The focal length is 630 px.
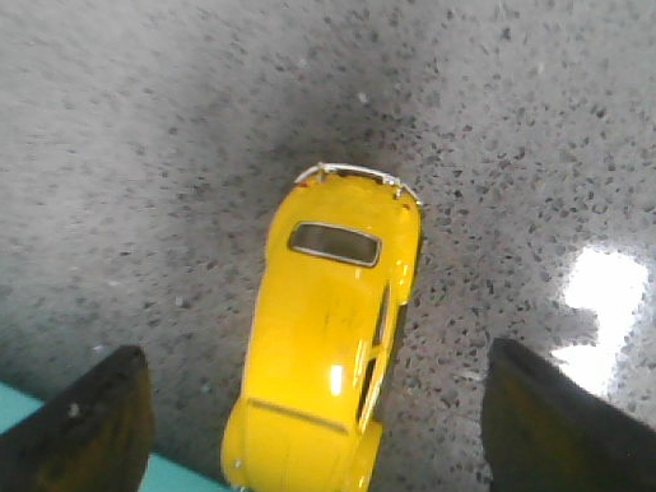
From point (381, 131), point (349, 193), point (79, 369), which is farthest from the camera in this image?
point (79, 369)

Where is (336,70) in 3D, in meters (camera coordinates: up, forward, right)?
(0.056, 0.200, 0.003)

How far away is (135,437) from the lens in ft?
0.353

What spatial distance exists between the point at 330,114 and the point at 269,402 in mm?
91

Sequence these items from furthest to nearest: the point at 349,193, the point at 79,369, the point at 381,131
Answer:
the point at 79,369
the point at 381,131
the point at 349,193

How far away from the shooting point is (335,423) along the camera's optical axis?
167 millimetres

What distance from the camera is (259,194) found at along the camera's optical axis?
8.12 inches

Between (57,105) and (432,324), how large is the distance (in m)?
0.149

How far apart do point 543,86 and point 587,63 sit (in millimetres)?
13

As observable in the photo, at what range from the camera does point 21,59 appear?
222mm

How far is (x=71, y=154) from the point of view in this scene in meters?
0.219

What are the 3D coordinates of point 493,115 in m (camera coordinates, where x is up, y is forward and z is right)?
(0.039, 0.191, 0.050)

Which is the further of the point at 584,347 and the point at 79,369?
the point at 79,369

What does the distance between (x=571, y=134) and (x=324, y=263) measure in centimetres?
8.5

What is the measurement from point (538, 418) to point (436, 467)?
116 mm

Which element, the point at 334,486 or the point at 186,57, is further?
the point at 186,57

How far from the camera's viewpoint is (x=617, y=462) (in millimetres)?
75

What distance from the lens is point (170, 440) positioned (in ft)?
0.710

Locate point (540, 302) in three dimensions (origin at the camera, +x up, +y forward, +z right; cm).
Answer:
(-1.7, 19.1, 6.4)

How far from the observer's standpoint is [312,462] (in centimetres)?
17.4

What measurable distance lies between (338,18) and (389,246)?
0.263 ft

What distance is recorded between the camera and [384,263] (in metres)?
0.165
